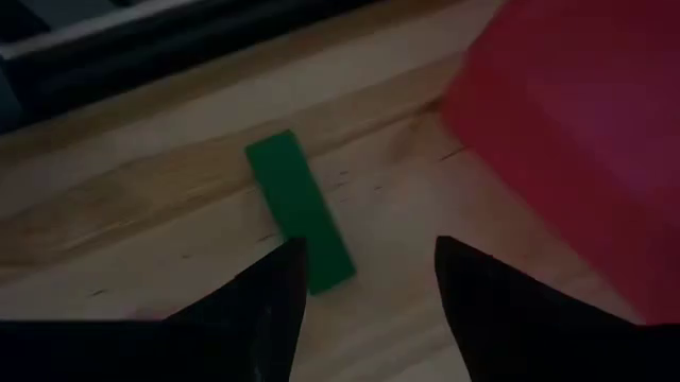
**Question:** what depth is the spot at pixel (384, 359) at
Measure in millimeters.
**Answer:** 163 mm

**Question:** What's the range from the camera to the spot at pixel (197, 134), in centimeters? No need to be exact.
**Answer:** 17 cm

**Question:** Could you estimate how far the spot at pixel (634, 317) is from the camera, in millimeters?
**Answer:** 180 mm

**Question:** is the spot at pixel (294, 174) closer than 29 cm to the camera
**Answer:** yes

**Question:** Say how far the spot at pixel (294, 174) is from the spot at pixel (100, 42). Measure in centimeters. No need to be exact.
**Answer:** 10 cm

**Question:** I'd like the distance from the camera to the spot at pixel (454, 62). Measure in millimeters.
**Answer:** 185 mm

